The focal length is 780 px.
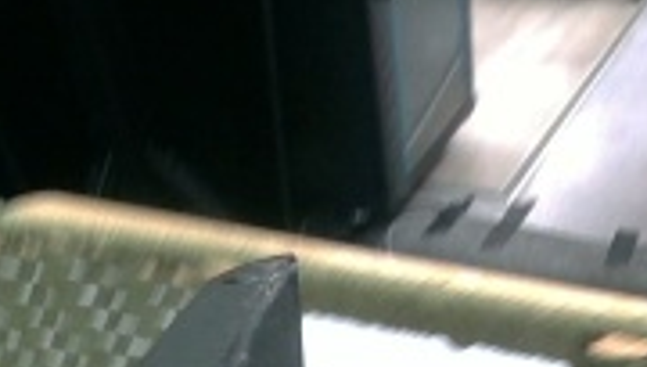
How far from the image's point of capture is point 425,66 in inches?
72.31

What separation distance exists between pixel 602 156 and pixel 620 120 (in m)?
0.223

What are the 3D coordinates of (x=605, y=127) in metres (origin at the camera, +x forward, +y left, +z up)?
(2.044, -0.761, 0.154)

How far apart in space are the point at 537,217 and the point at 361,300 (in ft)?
5.203

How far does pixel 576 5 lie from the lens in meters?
3.013

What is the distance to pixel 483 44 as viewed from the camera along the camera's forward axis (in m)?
2.769

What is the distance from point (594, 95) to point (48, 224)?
2.204m

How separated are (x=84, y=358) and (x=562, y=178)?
67.44 inches

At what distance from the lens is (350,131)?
61.30 inches

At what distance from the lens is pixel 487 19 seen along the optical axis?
118.34 inches

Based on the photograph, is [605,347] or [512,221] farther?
[512,221]

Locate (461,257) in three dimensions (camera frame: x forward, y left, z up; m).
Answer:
(1.614, -0.292, -0.154)

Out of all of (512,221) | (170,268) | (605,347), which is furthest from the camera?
(512,221)

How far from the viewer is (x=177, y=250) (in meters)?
0.221

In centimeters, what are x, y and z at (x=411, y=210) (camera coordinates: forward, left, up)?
(182.0, -20.9, -6.3)

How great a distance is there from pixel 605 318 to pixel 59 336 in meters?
0.177

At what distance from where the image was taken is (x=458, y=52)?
2.053 m

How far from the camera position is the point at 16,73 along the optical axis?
1455 mm

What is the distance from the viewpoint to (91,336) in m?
0.256

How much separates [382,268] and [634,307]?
62 millimetres

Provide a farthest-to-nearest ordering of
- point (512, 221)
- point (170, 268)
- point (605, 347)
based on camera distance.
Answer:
point (512, 221)
point (170, 268)
point (605, 347)

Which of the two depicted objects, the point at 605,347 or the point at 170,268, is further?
the point at 170,268
